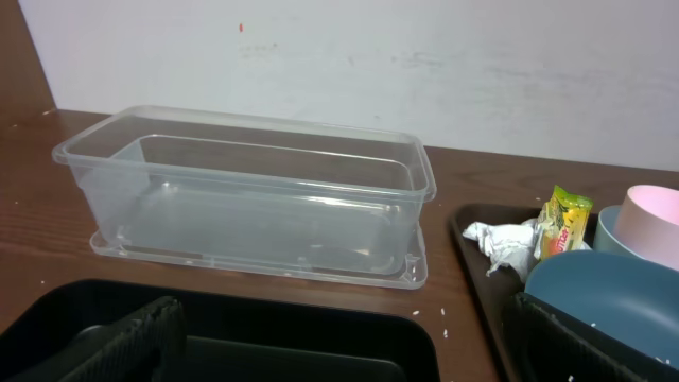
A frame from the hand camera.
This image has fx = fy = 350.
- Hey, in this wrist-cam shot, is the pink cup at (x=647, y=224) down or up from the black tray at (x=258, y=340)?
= up
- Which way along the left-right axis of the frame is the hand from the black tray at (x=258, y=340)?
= right
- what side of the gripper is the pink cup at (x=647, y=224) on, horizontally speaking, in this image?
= right
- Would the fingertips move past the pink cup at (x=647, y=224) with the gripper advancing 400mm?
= yes
